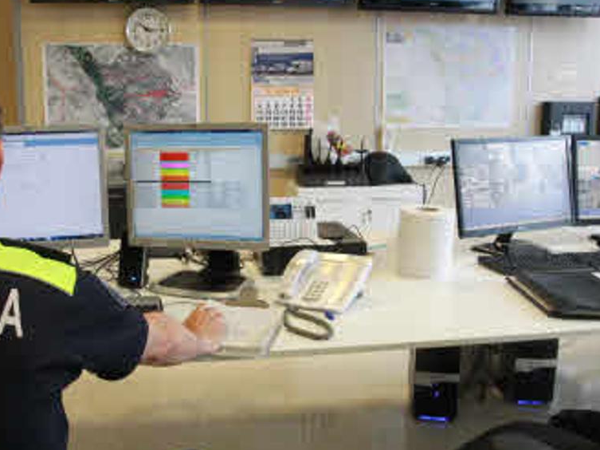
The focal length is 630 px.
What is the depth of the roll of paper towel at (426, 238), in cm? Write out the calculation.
Opposite edges: (425, 205), (425, 279)
Real size parallel to the image plane ≈ 23.0 cm
Size in the image = 279 - 205 = 74 px
Depth = focal length × real size / size in the image = 630 × 23.0 / 74 = 195.8 cm
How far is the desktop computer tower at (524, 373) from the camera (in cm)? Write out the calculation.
Opposite edges: (527, 341), (527, 406)
Real size parallel to the image plane ≈ 26.0 cm
Size in the image = 406 - 341 = 65 px
Depth = focal length × real size / size in the image = 630 × 26.0 / 65 = 252.0 cm
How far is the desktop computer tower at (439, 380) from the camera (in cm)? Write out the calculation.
Opposite edges: (437, 347), (432, 422)
Real size parallel to the image plane ≈ 28.8 cm
Size in the image = √((437 - 432)² + (422 - 347)²) = 75 px
Depth = focal length × real size / size in the image = 630 × 28.8 / 75 = 241.9 cm
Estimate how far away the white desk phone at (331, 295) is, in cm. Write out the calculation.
Opposite edges: (279, 292), (364, 292)
Real size parallel to the image plane ≈ 23.9 cm
Size in the image = 364 - 279 = 85 px
Depth = focal length × real size / size in the image = 630 × 23.9 / 85 = 177.1 cm
